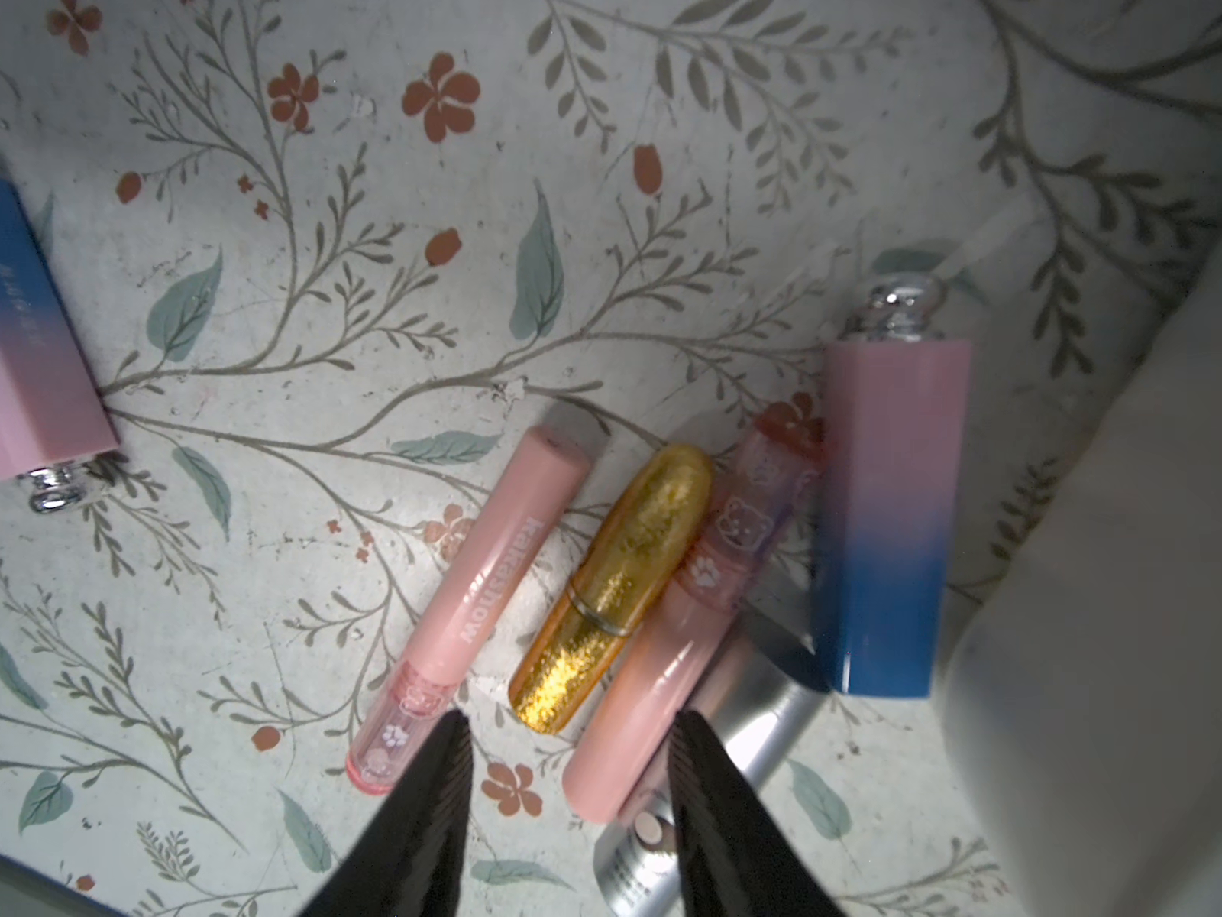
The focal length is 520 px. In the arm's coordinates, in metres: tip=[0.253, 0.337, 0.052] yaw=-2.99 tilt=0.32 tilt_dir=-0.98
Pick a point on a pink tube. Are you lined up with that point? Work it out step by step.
Pink tube: pixel (493, 571)
Going straight down, the gripper lands at: (598, 656)
Error right in the image: about -0.026 m
Error up in the image: about 0.018 m
Image right, in the arm's axes = (cos(yaw), sin(yaw)) = (cos(-2.99), sin(-2.99)) = (-0.989, -0.151)
Image up, in the arm's axes = (-sin(yaw), cos(yaw)) = (0.151, -0.989)
Move = error right * image right + error up * image up = -0.026 * (-0.989, -0.151) + 0.018 * (0.151, -0.989) = (0.028, -0.014) m
New position = tip + move = (0.253, 0.337) + (0.028, -0.014) = (0.281, 0.323) m
Length of the move = sqrt(0.028^2 + (-0.014)^2) = 0.031 m
Lined up (within 0.02 m)? 0.031 >= 0.02, so no
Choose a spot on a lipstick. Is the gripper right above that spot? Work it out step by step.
Lipstick: pixel (612, 588)
Going straight down, the gripper lands at: (598, 656)
Error right in the image: about 0.004 m
Error up in the image: about 0.017 m
Image right, in the arm's axes = (cos(yaw), sin(yaw)) = (cos(-2.99), sin(-2.99)) = (-0.989, -0.151)
Image up, in the arm's axes = (-sin(yaw), cos(yaw)) = (0.151, -0.989)
Move = error right * image right + error up * image up = 0.004 * (-0.989, -0.151) + 0.017 * (0.151, -0.989) = (-0.001, -0.017) m
New position = tip + move = (0.253, 0.337) + (-0.001, -0.017) = (0.252, 0.320) m
Length of the move = sqrt((-0.001)^2 + (-0.017)^2) = 0.017 m
Lined up (within 0.02 m)? 0.017 < 0.02, so yes
